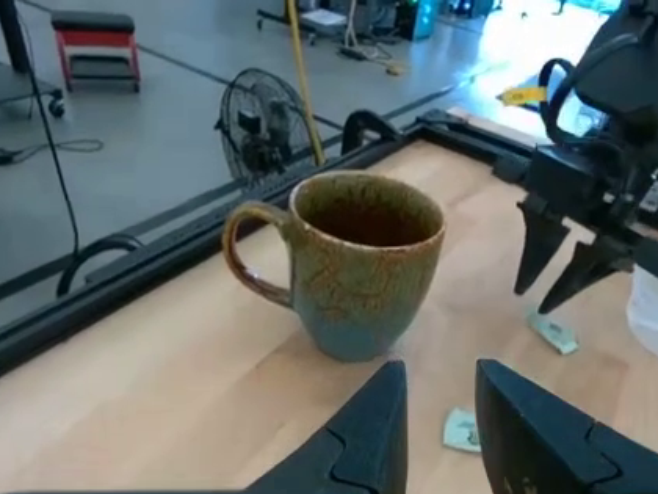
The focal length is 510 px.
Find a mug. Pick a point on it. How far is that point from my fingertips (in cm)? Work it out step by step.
Where the fingertips would meet: at (438, 376), depth ≈ 11.0 cm
Mug: at (361, 226), depth ≈ 38.4 cm
Forward = object depth - fingertip depth = 38.4 - 11.0 = 27.4 cm
Right of the fingertips ≈ -3.3 cm
Down from the fingertips ≈ -6.5 cm
Distance = √(forward² + right² + down²) = √(27.4² + (-3.3)² + (-6.5)²) = 28.4 cm
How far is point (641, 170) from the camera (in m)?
0.357
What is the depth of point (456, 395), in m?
0.371
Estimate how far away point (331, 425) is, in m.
0.075
